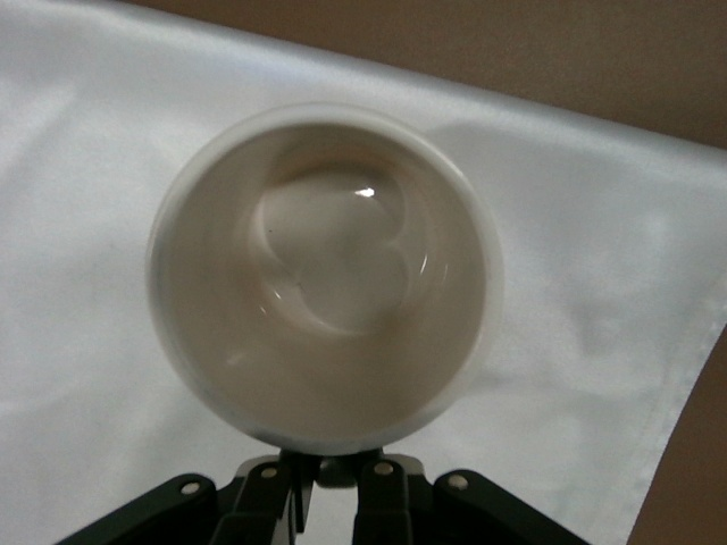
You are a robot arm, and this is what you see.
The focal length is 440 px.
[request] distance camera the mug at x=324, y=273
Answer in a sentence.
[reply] The mug at x=324, y=273 has a depth from the camera of 7.5 inches.
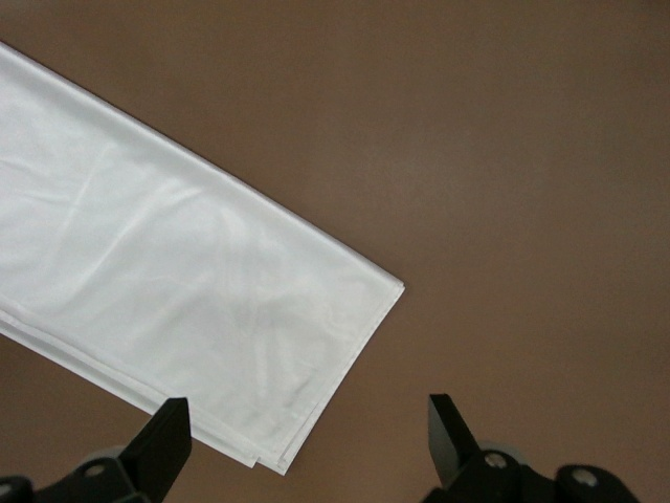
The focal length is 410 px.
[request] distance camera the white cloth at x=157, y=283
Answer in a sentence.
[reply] The white cloth at x=157, y=283 has a depth from the camera of 22.7 inches.
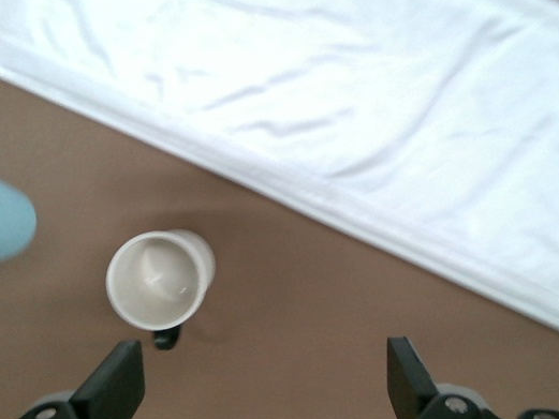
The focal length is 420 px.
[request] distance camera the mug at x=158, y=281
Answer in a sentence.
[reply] The mug at x=158, y=281 has a depth from the camera of 18.6 inches.
